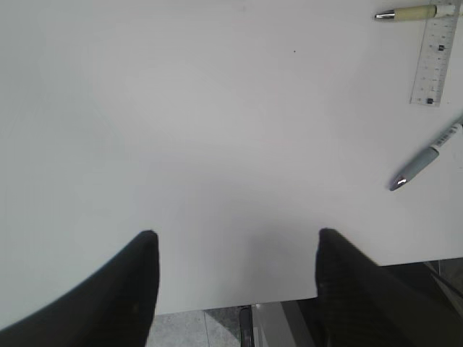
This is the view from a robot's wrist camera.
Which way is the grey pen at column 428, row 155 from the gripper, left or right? Right
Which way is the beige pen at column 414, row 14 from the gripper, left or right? Right
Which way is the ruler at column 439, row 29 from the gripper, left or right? Right
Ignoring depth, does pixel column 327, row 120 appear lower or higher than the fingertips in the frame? Higher
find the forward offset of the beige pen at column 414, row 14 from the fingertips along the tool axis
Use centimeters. 26.5 cm
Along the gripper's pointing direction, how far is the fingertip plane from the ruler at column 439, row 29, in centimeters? 26.7 cm
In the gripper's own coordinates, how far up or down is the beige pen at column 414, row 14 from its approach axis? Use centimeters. Up 8.1 cm
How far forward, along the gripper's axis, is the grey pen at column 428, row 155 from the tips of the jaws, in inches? 8.7 in
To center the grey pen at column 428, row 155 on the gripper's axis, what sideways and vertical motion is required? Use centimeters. Right 18.4 cm and down 4.4 cm
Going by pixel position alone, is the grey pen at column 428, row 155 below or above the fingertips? Above
